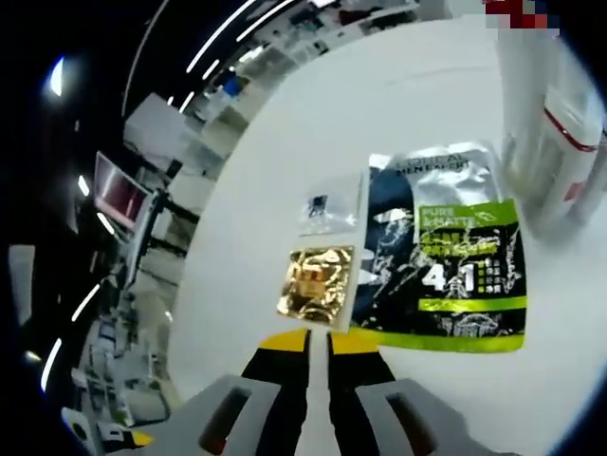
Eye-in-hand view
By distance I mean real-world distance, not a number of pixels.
Going straight from point (229,140) to point (233,155) covers 300.9 cm.
The picture puts point (234,173) at a depth of 40.9 cm.
The straight-line distance between point (336,232) and point (399,216) is 5.8 cm.
The estimated depth of point (275,167) from the camera is 29.8 cm.
Ranking point (336,232) and point (399,216) by depth, the farther comes out as point (336,232).
The estimated depth of point (229,140) from the camera is 285.7 cm.
Of point (444,195) and point (233,155), the more distant from the viewpoint is point (233,155).
The distance from point (234,173) to point (444,195) is 41.3 cm.
